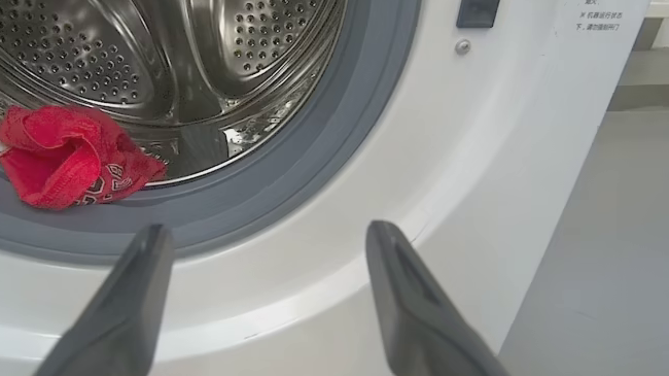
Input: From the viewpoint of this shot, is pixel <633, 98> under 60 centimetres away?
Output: Nope
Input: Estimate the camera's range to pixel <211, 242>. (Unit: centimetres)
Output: 33.5 centimetres or so.
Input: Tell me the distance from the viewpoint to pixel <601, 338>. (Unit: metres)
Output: Pixel <601, 338> sits about 0.735 metres away.
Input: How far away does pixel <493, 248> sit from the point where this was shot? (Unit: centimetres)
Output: Depth: 37.8 centimetres.
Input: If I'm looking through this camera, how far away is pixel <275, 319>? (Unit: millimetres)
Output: 371 millimetres.
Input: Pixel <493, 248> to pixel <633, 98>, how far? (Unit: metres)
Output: Looks like 1.259 metres.
